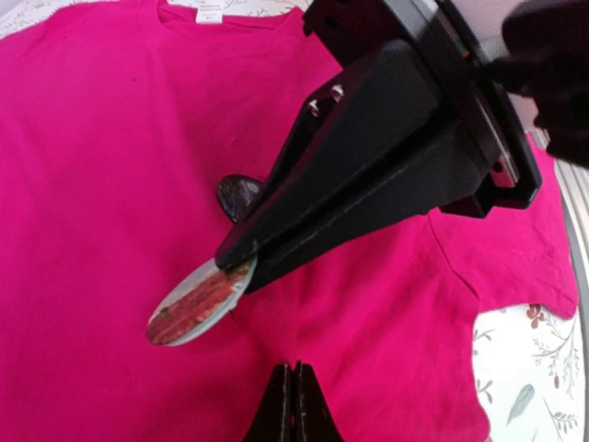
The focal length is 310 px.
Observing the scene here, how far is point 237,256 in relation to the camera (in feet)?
0.28

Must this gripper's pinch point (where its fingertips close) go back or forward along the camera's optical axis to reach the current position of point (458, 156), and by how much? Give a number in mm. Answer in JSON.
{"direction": "back", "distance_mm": 17}

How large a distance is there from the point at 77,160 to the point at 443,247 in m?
0.21

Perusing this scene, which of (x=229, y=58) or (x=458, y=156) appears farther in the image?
(x=229, y=58)

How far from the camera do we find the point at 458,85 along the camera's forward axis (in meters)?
0.07

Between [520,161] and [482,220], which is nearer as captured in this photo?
[520,161]

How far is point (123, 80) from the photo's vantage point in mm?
187

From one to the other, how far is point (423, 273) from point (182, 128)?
155 millimetres

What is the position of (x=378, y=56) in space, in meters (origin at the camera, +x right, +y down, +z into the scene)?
(0.021, -0.039, 0.068)

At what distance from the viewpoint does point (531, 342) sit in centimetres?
14.0

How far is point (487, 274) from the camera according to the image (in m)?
0.15

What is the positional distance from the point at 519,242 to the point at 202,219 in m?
0.20

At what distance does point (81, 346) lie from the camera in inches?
4.20

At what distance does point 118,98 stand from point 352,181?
0.579 feet

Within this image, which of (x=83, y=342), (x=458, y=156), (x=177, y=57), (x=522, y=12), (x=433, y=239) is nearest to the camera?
(x=522, y=12)

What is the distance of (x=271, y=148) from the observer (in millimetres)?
171

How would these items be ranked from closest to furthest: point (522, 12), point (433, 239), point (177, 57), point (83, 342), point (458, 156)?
point (522, 12) < point (458, 156) < point (83, 342) < point (433, 239) < point (177, 57)

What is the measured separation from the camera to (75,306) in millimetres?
115

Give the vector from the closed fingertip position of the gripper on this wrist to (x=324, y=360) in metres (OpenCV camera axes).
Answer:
(0.013, 0.007, 0.026)

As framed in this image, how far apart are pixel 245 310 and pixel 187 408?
4.8 cm

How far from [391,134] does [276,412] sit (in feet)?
0.24

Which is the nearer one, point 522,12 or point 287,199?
point 522,12

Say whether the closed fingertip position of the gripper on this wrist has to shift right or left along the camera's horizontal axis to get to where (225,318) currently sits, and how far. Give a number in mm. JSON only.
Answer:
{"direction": "left", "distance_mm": 27}

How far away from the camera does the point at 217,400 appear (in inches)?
4.19

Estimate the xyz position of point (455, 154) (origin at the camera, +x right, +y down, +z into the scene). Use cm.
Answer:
(4.4, -1.7, 7.6)

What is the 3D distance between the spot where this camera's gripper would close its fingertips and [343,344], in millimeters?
37

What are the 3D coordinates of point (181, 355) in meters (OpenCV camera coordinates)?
(-0.045, 0.056, 0.114)
